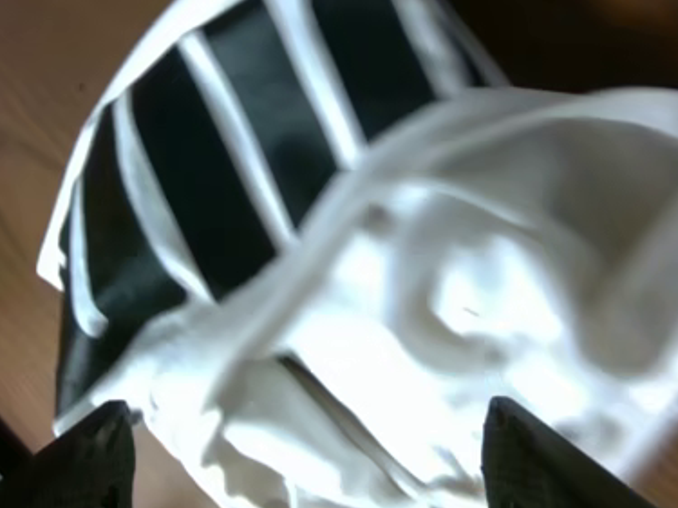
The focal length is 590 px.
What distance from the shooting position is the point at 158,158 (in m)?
0.146

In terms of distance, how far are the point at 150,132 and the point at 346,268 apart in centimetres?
6.2

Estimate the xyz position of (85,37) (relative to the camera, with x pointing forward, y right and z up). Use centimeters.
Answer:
(24.6, -11.1, 9.5)

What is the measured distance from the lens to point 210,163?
14.2 centimetres

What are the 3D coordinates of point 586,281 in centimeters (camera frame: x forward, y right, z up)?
(12.3, 5.1, -0.5)

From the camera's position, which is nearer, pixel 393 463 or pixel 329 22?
pixel 329 22

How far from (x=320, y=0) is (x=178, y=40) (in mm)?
40

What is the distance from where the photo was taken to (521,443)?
0.281 ft

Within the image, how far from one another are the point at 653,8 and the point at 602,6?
13 millimetres

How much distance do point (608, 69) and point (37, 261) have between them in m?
0.280

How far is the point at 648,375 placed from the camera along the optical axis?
0.137 m

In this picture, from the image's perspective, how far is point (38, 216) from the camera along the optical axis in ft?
0.963

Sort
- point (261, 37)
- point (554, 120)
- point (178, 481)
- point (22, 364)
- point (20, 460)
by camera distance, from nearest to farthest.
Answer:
point (554, 120)
point (261, 37)
point (178, 481)
point (22, 364)
point (20, 460)

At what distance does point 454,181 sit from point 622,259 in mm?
38

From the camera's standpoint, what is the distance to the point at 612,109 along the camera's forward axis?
0.109 m

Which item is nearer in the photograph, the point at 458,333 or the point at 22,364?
the point at 458,333

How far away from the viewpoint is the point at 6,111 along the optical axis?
28.0 centimetres

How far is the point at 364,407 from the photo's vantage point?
0.497ft

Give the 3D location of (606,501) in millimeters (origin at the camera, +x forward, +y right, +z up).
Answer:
(67, 29, -27)

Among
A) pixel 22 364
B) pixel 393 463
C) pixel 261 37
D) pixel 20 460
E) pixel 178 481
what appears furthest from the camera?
pixel 20 460

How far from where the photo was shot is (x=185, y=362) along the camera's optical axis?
5.67 inches

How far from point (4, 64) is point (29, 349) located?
16.0cm

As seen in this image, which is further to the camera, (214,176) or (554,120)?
(214,176)
